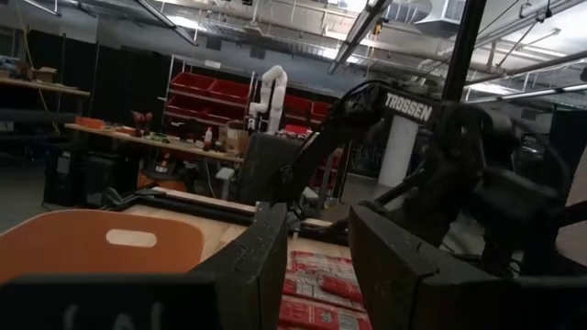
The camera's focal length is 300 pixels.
1. Estimate how far from the lens pixel column 271, row 244 is. Tell me briefly.
Approximately 0.07m.
2. Estimate how far from the lens pixel column 111, row 253 is. Tell me briefly.
Approximately 0.39m.
3. Estimate how far from the lens pixel column 273, row 97 is. Tell me briefly.
Approximately 2.83m.
4. Estimate how far from the lens pixel column 268, row 48 is. Tell me briefly.
Approximately 5.04m.
5. Estimate how far from the lens pixel column 554, row 58 is. Tell me briefly.
Approximately 3.83m.
